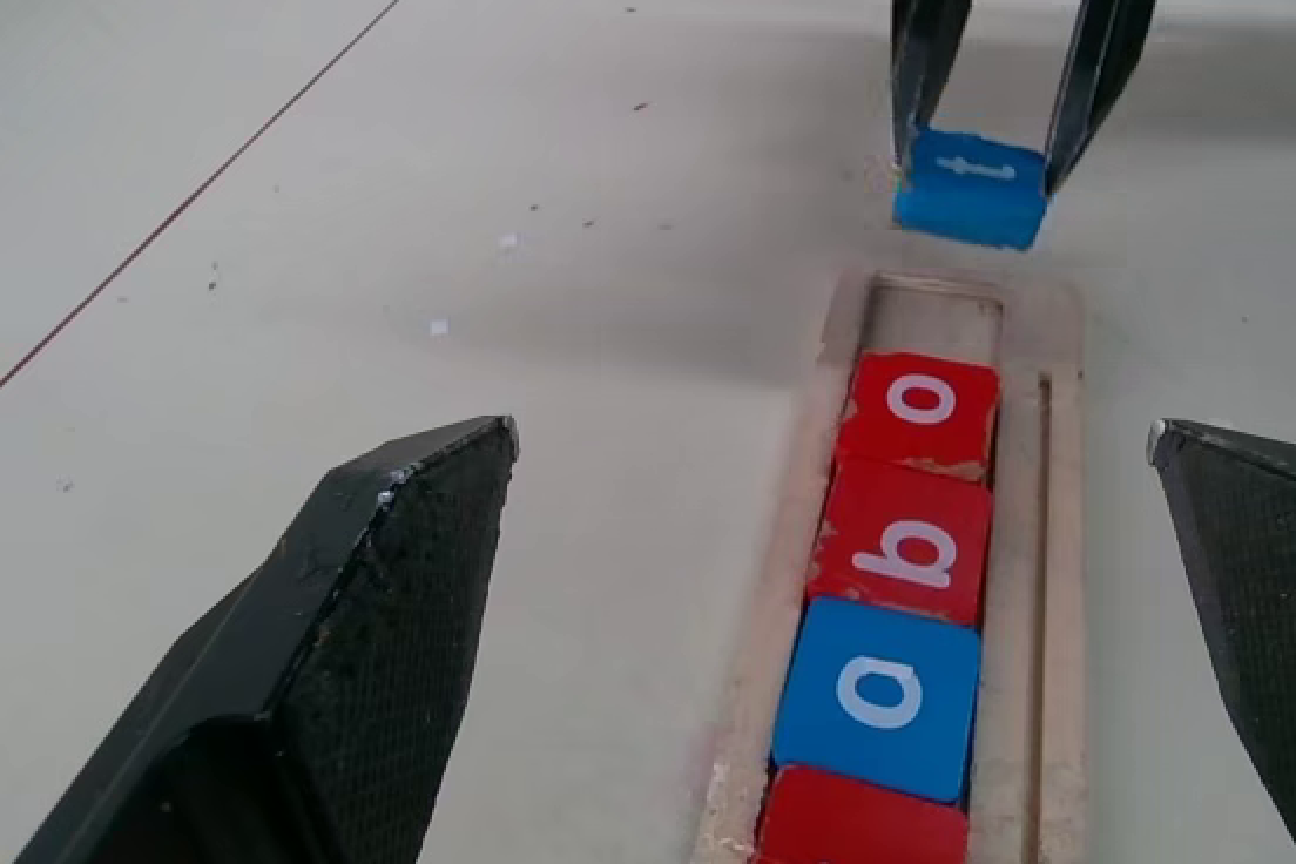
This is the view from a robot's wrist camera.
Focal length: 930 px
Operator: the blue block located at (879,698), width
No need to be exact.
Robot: 3 centimeters
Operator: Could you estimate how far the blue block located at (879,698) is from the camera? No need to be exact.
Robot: 16 centimeters
